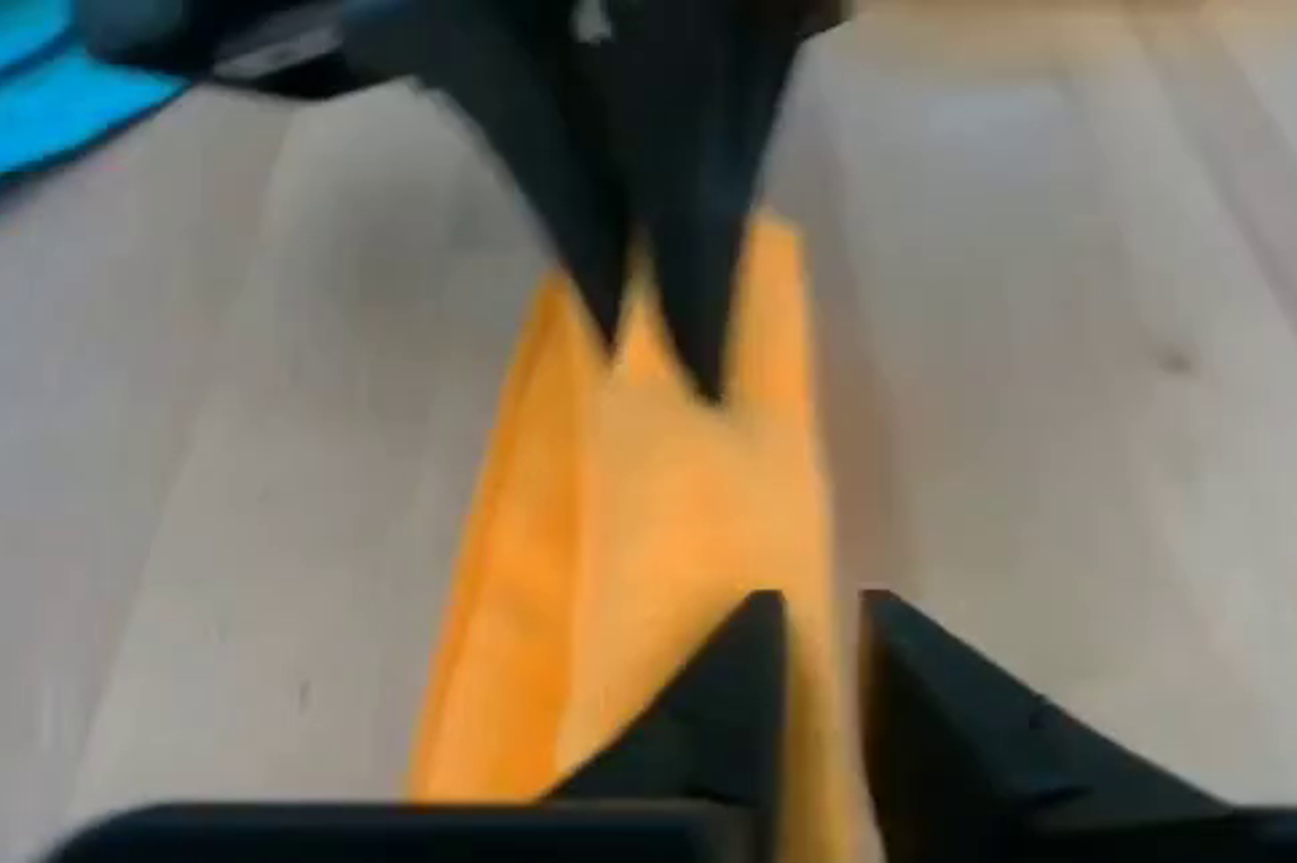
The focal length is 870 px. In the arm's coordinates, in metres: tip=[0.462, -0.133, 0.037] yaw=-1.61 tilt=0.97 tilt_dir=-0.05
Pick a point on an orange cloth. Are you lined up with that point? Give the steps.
Orange cloth: pixel (655, 494)
Going straight down, the gripper lands at: (794, 754)
Gap right in the picture: about -0.025 m
Gap up in the picture: about 0.040 m
Picture right, in the arm's axes = (cos(yaw), sin(yaw)) = (cos(-1.61), sin(-1.61)) = (-0.039, -0.999)
Picture up, in the arm's axes = (-sin(yaw), cos(yaw)) = (0.999, -0.039)
Move = gap right * picture right + gap up * picture up = -0.025 * (-0.039, -0.999) + 0.040 * (0.999, -0.039) = (0.041, 0.023) m
Goal = tip + move = (0.462, -0.133) + (0.041, 0.023) = (0.503, -0.110) m
Length of the move = sqrt(0.041^2 + 0.023^2) = 0.047 m
Lined up (within 0.02 m)? 0.047 >= 0.02, so no
